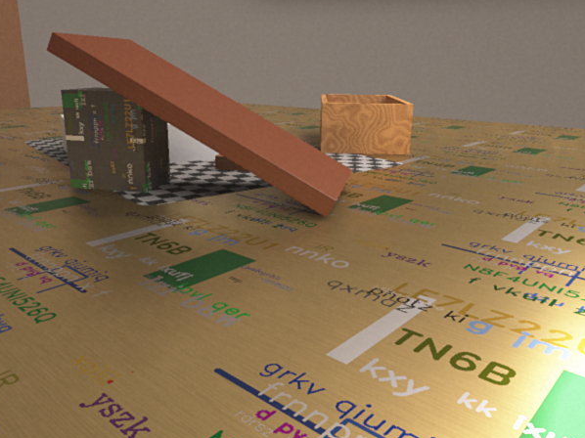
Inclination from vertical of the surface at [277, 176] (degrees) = 0°
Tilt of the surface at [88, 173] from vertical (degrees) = 0°
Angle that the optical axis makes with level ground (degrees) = 17°
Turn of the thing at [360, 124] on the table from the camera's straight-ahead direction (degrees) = 2°
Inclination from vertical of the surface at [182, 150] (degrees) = 0°
